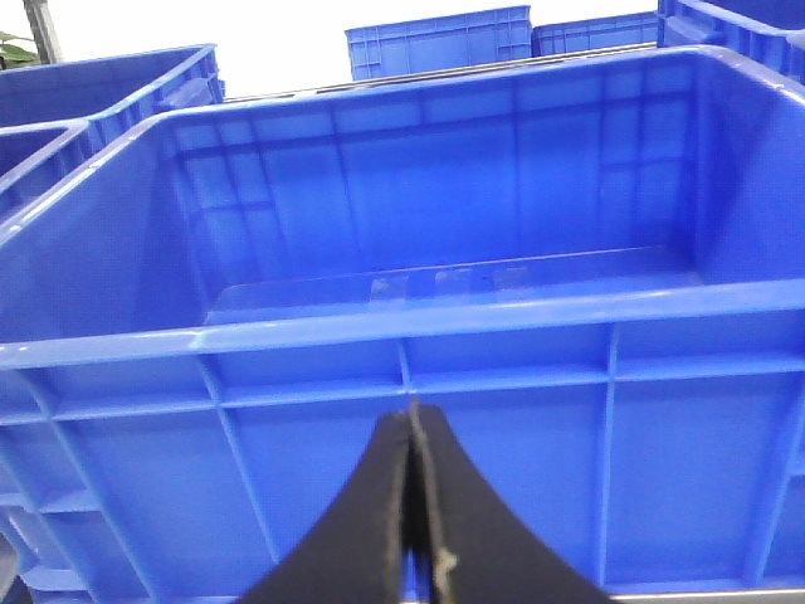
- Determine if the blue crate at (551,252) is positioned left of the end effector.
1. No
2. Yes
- 1
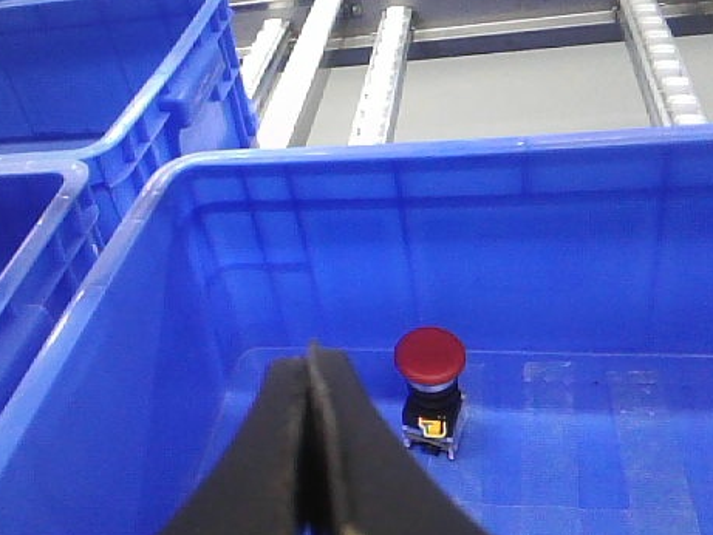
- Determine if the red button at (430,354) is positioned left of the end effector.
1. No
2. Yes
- 1
